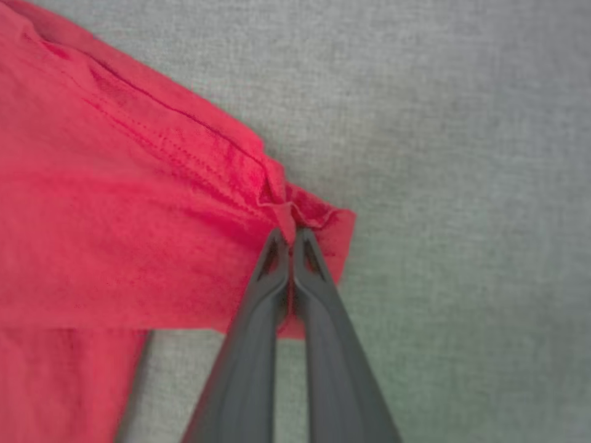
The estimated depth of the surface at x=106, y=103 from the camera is 5 in.
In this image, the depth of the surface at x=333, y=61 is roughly 5 in.
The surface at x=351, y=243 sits 5 in from the camera.
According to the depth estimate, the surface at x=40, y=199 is 5 in from the camera.
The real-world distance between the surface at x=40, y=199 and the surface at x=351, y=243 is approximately 5 in.
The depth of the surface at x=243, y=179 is 5 in.
